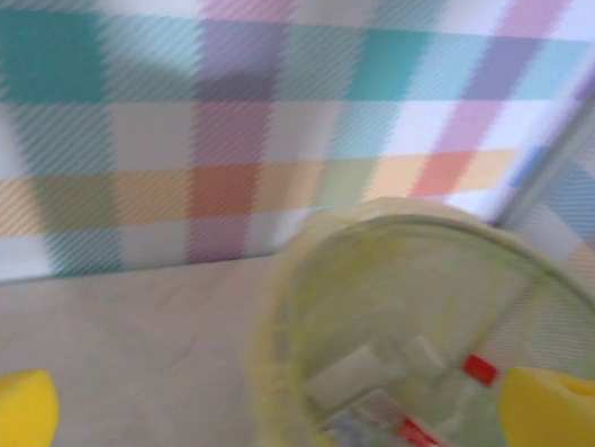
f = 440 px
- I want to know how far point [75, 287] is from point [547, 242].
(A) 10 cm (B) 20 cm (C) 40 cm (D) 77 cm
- D
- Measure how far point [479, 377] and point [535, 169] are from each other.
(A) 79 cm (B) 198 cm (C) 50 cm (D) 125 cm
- C
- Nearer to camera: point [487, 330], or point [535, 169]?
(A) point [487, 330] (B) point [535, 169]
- A
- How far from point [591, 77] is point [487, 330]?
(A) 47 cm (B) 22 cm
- A
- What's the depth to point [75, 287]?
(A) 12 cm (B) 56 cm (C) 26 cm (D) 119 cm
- B
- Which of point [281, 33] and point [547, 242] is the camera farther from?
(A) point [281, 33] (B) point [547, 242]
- B
